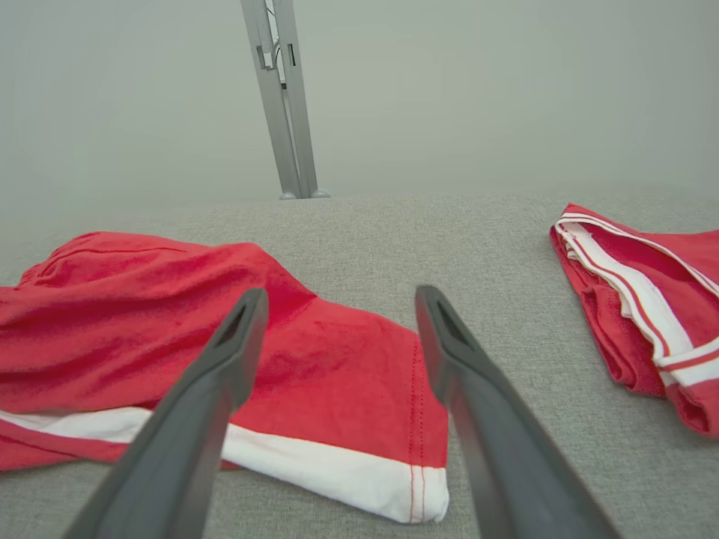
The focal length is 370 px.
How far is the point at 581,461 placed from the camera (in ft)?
0.62

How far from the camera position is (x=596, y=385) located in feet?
0.73

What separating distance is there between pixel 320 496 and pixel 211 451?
13.8 centimetres

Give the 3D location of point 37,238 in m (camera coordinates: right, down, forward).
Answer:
(-0.388, -0.037, 0.405)

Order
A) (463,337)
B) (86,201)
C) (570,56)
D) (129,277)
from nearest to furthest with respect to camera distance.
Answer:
(463,337) → (129,277) → (570,56) → (86,201)

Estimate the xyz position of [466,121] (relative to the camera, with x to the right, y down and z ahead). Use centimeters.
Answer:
(18.3, -25.8, 66.1)

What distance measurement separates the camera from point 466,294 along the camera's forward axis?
284mm

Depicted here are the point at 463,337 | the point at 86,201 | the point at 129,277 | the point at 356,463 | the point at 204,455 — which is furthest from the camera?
the point at 86,201

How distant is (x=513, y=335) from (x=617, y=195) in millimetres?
271

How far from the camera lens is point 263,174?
2.406ft

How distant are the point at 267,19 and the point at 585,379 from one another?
64.3cm

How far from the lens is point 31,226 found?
0.44 metres

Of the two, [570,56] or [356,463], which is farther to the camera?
[570,56]

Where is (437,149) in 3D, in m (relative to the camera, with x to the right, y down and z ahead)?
(0.141, -0.220, 0.693)

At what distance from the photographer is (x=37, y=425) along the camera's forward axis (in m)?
0.19

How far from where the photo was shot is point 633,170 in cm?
70.2

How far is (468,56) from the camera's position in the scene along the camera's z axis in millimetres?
599

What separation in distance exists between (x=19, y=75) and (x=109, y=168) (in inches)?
8.86

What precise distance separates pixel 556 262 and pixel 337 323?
0.649 feet

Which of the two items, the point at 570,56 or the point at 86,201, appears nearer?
the point at 570,56

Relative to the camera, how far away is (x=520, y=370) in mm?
230

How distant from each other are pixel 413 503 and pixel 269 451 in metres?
0.07
